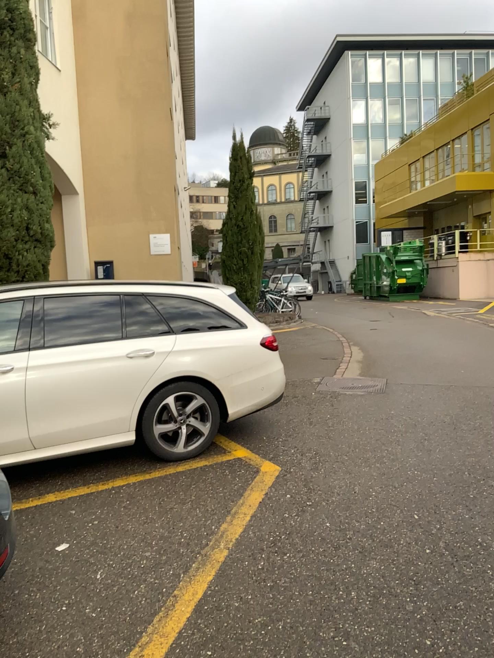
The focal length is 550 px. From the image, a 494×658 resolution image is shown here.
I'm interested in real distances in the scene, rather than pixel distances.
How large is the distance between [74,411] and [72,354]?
420mm

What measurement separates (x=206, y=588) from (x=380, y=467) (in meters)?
1.91

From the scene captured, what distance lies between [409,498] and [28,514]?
249 centimetres

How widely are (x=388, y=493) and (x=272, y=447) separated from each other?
119 cm

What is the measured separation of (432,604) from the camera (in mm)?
2527

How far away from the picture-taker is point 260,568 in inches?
112

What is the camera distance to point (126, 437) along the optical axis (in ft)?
14.0

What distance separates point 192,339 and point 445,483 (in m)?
2.26

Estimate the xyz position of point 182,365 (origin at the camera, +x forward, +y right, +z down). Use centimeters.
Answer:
(442, -51, 35)

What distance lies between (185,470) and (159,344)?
103 centimetres

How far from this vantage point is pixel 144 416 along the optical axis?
14.4 feet

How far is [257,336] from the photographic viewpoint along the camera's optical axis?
493 cm

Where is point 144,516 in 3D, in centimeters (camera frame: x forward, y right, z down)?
(348, -64, 123)

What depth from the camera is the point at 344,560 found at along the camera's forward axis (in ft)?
9.51

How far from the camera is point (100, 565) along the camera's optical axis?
2924 mm

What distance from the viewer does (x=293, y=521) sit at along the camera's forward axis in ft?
11.0

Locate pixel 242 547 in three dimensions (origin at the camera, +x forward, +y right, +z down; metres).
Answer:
(3.06, -0.02, 1.26)

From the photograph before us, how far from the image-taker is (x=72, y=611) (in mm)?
2535
